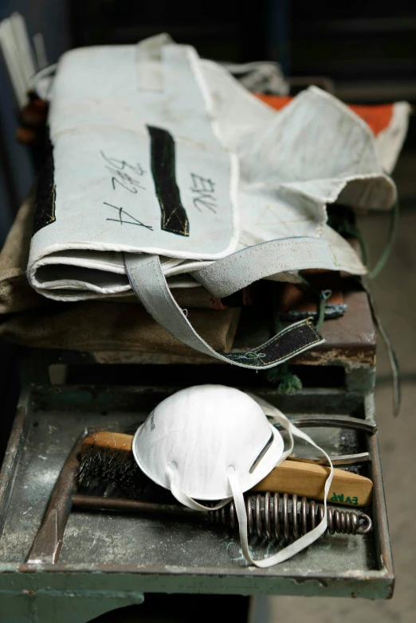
The metal coil spring: more than 40 cm from the lens or not? -> yes
How far do you reckon pixel x=39, y=320 is from the metal tool with rusty tip at x=259, y=513 in centimetres? No need to be exact. -> Best guess: 29 cm.
Please report the distance between the lens and the metal tool with rusty tip. (in centimetres) No need to be exact. -> I'd say 85 cm.
What is the distance between the metal coil spring at x=289, y=519 and pixel x=323, y=114, measured point to point in centimetres? No need to be exact. -> It comes to 55 cm.
Where along the depth axis is pixel x=323, y=106, counting from the camera in centimetres? No need to be exact. -> Looks like 120 cm.
how much further is pixel x=323, y=114 than pixel x=319, y=475 from the cam
(in centimetres) No need to be exact. -> Pixel x=323, y=114 is farther by 33 cm.
What's the z-distance of pixel x=39, y=320 from the camera in centimetres? No need to be exact. -> 97 cm from the camera.
